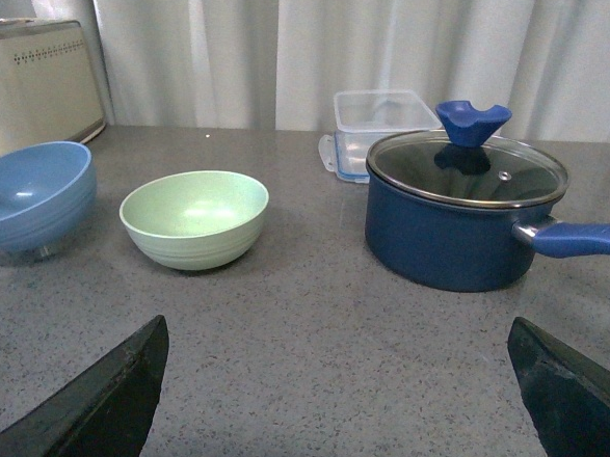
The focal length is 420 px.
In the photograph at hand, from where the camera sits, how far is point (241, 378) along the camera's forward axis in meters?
0.273

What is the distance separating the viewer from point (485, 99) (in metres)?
0.686

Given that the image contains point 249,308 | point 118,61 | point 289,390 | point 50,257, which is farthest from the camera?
point 118,61

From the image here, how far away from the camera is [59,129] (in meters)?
0.613

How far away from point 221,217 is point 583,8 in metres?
0.623

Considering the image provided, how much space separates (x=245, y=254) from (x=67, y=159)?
0.728 ft

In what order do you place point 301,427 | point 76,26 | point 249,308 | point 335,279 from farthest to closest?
point 76,26 → point 335,279 → point 249,308 → point 301,427

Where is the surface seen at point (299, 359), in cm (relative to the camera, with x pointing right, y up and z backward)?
(-0.4, -9.2, -28.8)

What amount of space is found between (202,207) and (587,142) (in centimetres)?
65.0

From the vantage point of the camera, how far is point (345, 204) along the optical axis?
1.627ft

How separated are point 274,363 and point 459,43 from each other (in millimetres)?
612

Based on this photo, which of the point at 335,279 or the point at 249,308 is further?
the point at 335,279

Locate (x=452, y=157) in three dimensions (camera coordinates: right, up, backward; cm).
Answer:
(12.9, 6.2, -36.5)

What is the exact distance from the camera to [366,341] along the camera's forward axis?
30.3 cm

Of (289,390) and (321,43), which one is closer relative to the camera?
(289,390)

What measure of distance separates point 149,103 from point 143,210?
17.11 inches

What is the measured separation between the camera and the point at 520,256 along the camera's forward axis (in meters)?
0.338

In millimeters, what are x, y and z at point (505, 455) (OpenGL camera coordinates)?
(112, -127, -229)

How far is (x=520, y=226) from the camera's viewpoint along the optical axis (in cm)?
31.2

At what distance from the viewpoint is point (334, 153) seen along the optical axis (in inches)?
24.59

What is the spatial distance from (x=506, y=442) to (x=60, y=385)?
0.279 metres

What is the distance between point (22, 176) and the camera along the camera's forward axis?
0.423 m
